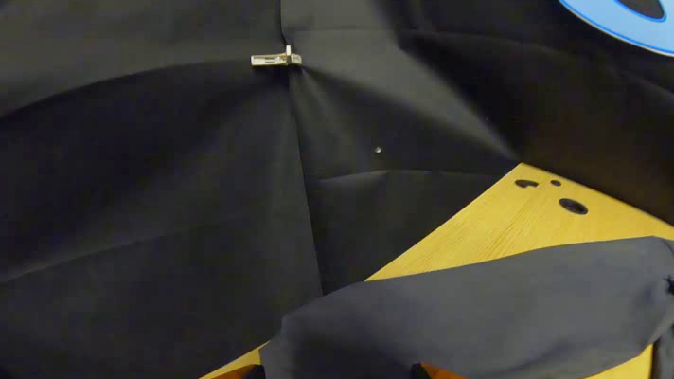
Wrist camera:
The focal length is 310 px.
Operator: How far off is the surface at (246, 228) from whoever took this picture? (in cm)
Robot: 57cm
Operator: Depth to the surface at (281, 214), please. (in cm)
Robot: 62cm
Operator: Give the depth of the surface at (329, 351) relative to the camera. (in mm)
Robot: 189mm
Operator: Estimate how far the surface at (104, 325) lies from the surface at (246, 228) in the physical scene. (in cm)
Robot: 38cm
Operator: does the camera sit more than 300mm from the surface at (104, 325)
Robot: Yes
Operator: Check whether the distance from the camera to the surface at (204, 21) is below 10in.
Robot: No
